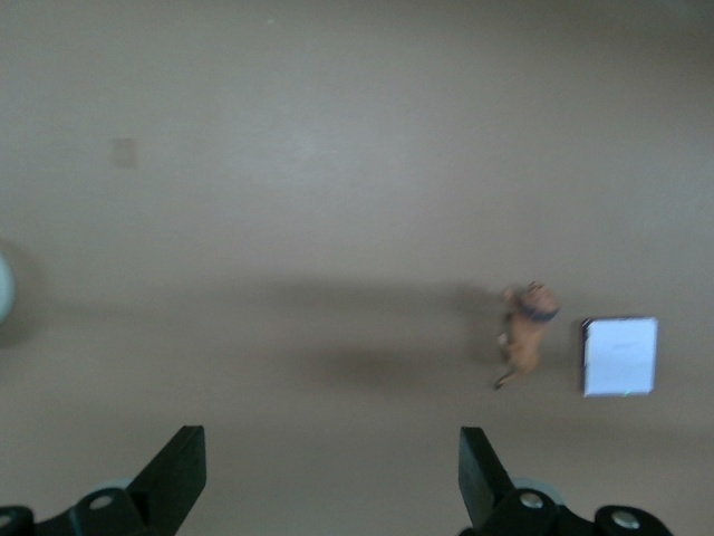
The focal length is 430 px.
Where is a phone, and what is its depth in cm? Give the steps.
Pixel: (620, 357)
Endpoints: (580, 357), (656, 357)
Apparent size = 656 - 580 = 76 px
Physical size ≈ 8.4 cm
Depth = focal length × physical size / apparent size = 430 × 8.4 / 76 = 47.5 cm
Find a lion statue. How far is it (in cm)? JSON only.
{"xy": [527, 334], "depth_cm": 42.4}
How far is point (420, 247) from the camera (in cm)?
45.6
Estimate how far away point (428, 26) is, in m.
0.425
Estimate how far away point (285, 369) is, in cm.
46.8
